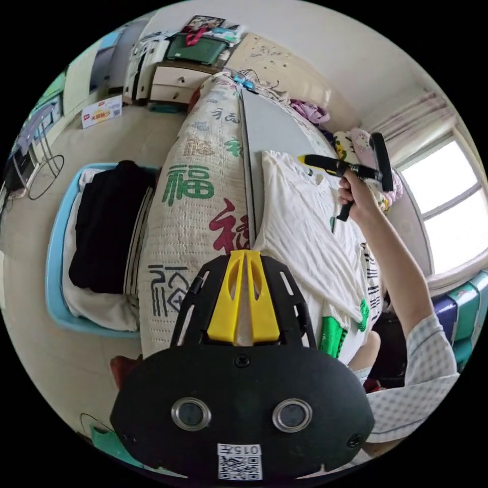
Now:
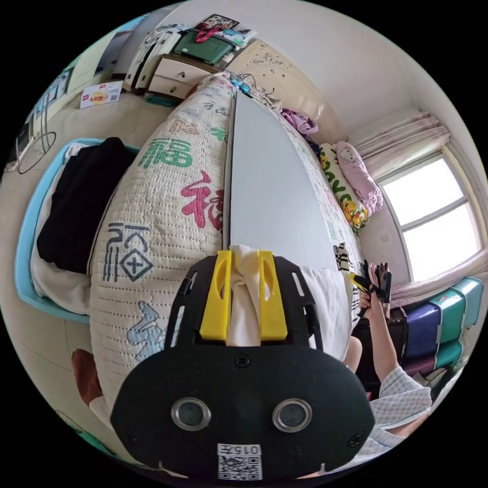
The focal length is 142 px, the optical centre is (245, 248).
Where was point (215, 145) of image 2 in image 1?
[232, 163]
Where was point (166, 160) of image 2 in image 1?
[189, 193]
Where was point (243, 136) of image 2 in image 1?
[258, 146]
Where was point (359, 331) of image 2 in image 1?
[381, 326]
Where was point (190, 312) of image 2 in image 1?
on the gripper
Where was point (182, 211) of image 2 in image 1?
[213, 247]
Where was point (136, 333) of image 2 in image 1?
hidden
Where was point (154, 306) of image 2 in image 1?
hidden
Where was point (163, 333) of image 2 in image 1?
hidden
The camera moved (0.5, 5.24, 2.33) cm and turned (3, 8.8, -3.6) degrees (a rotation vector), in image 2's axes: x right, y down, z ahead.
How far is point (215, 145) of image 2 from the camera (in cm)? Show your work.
Same point in image 1: (232, 163)
Lens distortion: too large to triangulate
Depth by eye ≈ 26.5 cm
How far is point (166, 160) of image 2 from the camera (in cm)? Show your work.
Same point in image 1: (189, 193)
Lens distortion: too large to triangulate
Depth by eye ≈ 18.1 cm
